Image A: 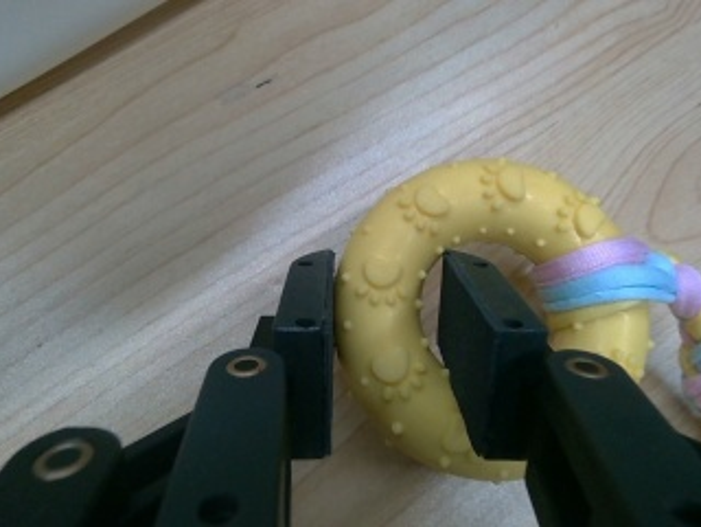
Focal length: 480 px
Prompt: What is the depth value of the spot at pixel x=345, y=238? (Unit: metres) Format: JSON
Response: {"result_m": 0.132}

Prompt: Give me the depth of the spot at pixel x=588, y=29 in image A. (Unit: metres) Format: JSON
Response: {"result_m": 0.160}

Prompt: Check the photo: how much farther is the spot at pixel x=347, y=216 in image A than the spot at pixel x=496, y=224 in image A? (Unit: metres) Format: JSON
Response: {"result_m": 0.039}

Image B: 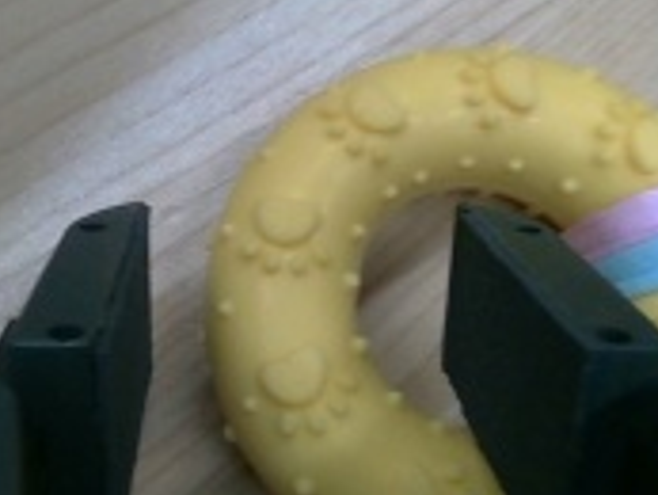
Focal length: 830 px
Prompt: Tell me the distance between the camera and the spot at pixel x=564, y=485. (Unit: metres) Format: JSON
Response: {"result_m": 0.072}

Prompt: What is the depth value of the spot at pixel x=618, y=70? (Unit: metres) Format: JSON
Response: {"result_m": 0.136}

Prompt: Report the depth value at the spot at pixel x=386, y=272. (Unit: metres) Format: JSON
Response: {"result_m": 0.119}

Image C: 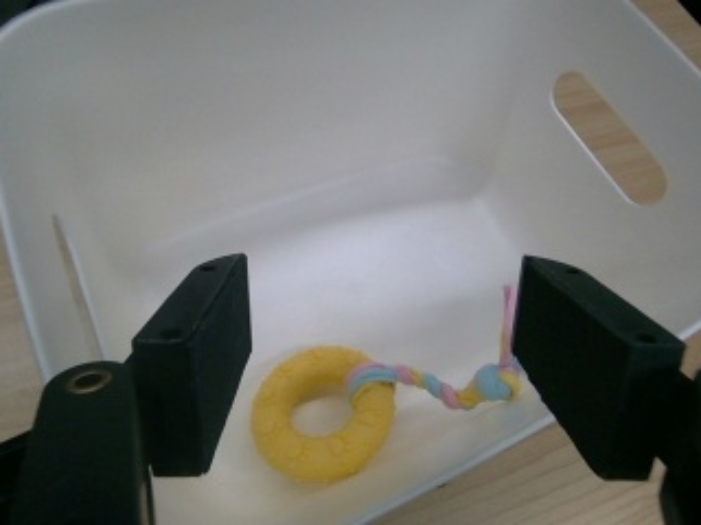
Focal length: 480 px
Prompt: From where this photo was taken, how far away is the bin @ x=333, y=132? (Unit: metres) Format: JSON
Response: {"result_m": 0.279}

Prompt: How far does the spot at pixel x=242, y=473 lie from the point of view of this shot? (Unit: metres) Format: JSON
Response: {"result_m": 0.235}

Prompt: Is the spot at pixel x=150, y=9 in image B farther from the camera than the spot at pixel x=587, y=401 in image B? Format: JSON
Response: {"result": true}

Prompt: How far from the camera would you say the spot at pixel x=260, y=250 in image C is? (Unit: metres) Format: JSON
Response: {"result_m": 0.286}

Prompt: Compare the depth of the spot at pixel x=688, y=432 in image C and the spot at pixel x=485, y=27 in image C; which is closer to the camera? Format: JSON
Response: {"result": "spot at pixel x=688, y=432 in image C"}

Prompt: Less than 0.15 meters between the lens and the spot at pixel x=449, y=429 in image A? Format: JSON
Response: {"result": true}

